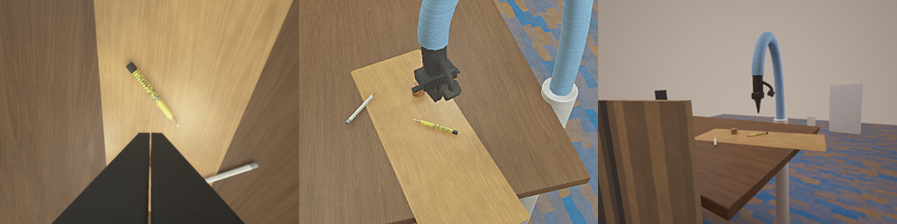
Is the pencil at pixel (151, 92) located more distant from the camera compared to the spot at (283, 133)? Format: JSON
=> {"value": false}
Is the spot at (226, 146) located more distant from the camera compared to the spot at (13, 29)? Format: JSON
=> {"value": true}
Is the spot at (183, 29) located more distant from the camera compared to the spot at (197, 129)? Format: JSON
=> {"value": false}
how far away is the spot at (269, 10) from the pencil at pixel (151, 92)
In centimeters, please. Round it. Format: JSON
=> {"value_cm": 16}
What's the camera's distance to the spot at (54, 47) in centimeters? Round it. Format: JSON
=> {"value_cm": 17}
